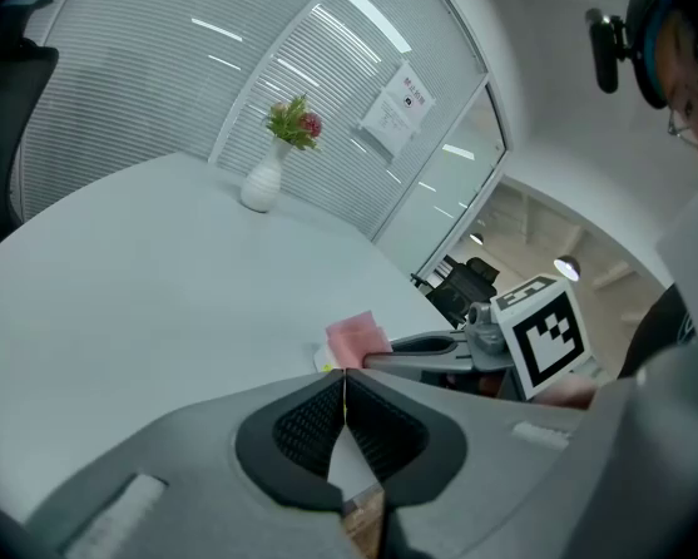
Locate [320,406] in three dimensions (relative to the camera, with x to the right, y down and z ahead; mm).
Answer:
(-14, 60, 79)

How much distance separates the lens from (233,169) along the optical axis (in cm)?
73.1

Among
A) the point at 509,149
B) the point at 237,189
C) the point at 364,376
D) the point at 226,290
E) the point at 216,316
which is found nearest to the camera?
the point at 364,376

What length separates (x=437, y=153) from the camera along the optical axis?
1186 millimetres

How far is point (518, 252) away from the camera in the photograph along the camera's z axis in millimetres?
3385

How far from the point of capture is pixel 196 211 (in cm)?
30.9

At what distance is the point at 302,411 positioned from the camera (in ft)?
0.22

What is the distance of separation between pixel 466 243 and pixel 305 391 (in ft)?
16.95

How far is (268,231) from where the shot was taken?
427 mm

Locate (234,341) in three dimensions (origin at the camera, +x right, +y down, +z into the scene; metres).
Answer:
(-0.116, 0.063, 0.170)

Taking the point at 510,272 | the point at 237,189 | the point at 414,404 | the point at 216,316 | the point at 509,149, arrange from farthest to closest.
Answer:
the point at 510,272
the point at 509,149
the point at 237,189
the point at 216,316
the point at 414,404

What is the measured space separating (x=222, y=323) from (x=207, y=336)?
0.077 feet

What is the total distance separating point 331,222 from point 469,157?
5.360 feet

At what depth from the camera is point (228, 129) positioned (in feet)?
1.99

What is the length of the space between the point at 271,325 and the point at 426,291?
7.105ft

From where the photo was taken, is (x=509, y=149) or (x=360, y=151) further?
(x=509, y=149)

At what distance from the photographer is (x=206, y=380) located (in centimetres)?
12.4

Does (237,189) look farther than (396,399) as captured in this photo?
Yes

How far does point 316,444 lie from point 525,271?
5070mm

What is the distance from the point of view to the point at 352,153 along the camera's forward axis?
37.63 inches

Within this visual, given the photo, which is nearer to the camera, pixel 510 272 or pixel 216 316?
pixel 216 316

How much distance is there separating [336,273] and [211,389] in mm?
350

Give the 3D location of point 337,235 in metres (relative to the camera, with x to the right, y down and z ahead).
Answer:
(-0.047, -0.184, 0.766)
